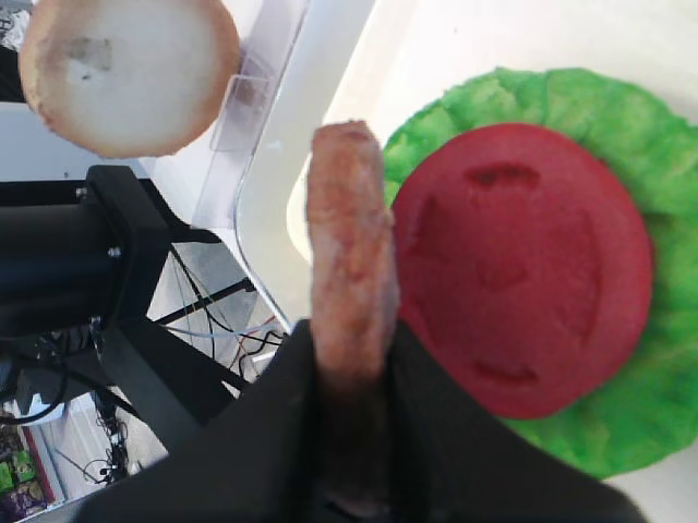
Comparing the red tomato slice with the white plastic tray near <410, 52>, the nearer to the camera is the red tomato slice.
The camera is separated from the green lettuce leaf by 134mm.
